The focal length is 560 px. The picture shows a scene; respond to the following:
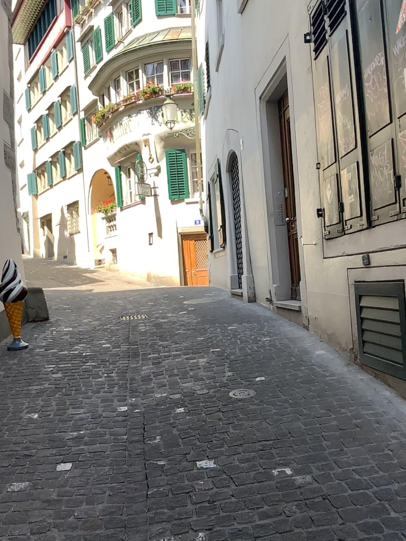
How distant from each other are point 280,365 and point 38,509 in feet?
8.09

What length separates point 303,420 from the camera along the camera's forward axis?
11.0 feet

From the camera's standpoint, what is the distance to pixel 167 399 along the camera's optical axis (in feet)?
13.0

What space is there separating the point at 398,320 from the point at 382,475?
126 centimetres

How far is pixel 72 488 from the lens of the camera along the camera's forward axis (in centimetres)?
274

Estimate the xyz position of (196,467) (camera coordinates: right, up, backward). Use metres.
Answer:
(-0.04, -1.02, -2.88)

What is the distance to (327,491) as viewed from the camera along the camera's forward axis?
253cm

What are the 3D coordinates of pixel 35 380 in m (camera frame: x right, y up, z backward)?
(-1.36, -0.90, -4.53)

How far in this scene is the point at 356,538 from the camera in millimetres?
2165

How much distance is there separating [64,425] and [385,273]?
2321 mm

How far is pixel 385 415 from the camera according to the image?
10.9 feet

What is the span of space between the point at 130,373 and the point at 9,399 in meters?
0.99

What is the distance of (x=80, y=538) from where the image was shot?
232 cm

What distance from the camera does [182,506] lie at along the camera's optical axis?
251cm

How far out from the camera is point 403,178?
10.8 feet

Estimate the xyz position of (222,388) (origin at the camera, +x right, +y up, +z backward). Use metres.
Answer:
(0.14, -0.87, -4.09)
